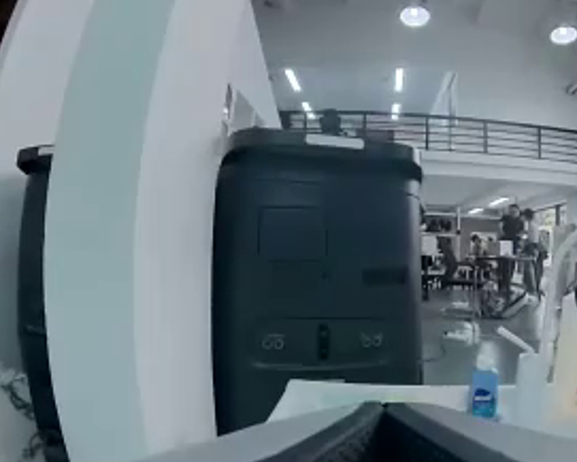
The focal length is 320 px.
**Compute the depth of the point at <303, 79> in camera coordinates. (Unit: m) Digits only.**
5.914

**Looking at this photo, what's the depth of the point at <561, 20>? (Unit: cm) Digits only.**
363.0

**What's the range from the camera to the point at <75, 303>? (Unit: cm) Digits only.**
49.5

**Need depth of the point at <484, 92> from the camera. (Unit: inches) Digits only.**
195.1

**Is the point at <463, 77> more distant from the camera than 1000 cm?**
no

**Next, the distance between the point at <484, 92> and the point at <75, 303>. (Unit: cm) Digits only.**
648.7

